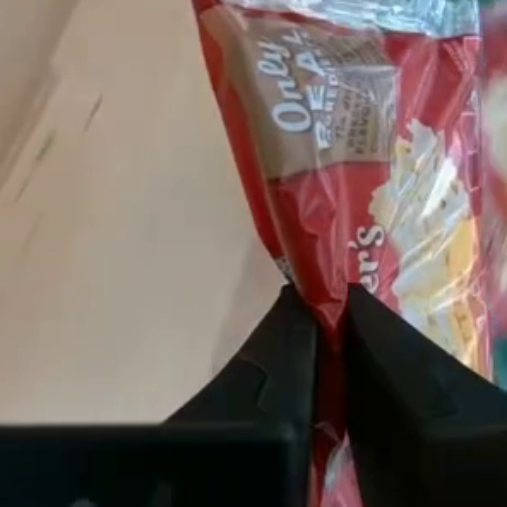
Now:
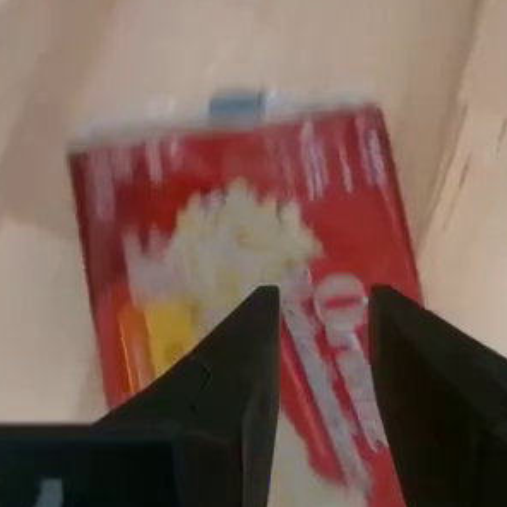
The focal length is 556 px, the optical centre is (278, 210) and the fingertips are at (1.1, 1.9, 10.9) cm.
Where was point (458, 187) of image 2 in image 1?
[34, 162]
